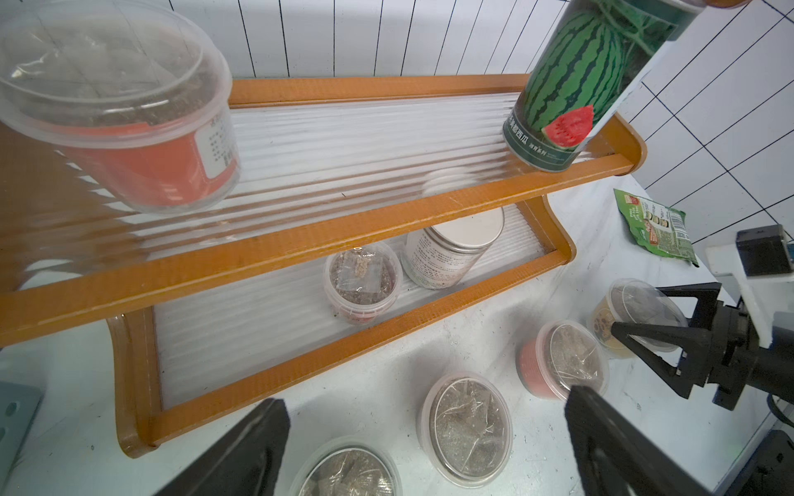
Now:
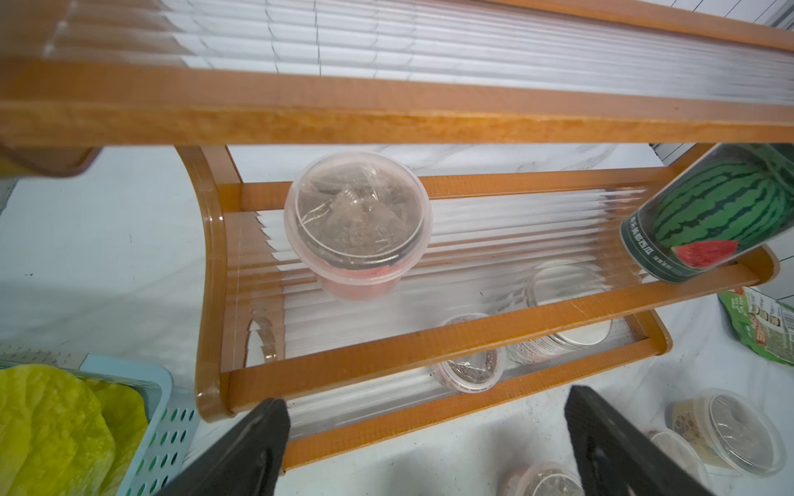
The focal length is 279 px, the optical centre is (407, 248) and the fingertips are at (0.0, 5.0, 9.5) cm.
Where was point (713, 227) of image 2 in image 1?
[570, 95]
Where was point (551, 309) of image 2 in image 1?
[424, 202]
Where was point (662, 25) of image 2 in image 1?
out of view
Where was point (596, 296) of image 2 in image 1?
[474, 188]
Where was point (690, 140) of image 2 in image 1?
out of view
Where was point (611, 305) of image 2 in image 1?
[488, 194]
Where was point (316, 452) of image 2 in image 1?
[193, 417]
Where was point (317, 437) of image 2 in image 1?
[196, 400]
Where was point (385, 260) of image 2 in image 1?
[144, 107]
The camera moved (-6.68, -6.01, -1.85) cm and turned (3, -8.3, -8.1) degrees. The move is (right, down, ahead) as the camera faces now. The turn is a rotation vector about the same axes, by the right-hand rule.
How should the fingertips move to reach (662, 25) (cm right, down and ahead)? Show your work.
In image 1: out of view, so can't triangulate
Depth ≈ 13.0 cm
Right of the camera ≈ 11.9 cm
Down from the camera ≈ -9.8 cm
Offset = (right, down, depth) - fingertips = (11.9, -9.8, 13.0) - (0.0, 5.0, 9.5) = (11.9, -14.8, 3.5) cm
Would the fingertips close on that exact spot? no
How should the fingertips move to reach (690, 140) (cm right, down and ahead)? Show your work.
In image 1: out of view, so can't triangulate
Depth ≈ 11.0 cm
Right of the camera ≈ 11.2 cm
Down from the camera ≈ -4.0 cm
Offset = (right, down, depth) - fingertips = (11.2, -4.0, 11.0) - (0.0, 5.0, 9.5) = (11.2, -9.0, 1.5) cm
Would the fingertips close on that exact spot? no
